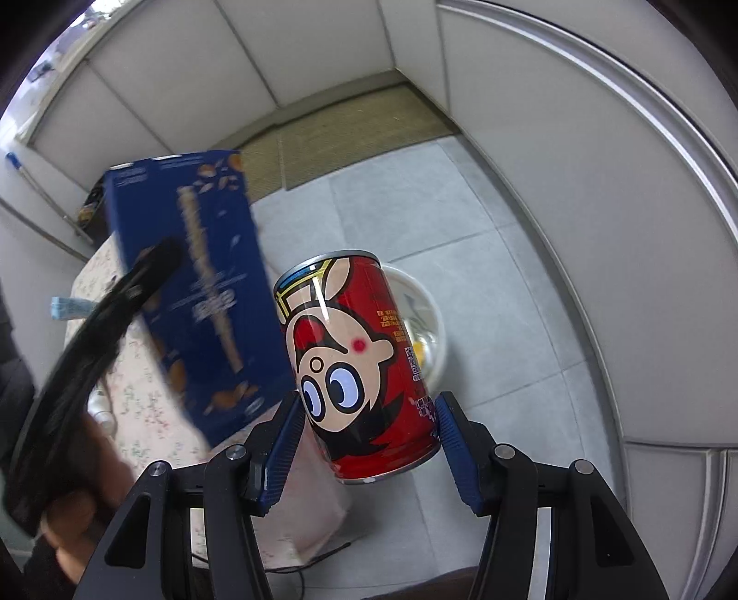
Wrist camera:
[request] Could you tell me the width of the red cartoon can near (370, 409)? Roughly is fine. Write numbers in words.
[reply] five centimetres
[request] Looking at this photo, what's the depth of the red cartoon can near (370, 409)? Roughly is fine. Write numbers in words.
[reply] nine centimetres
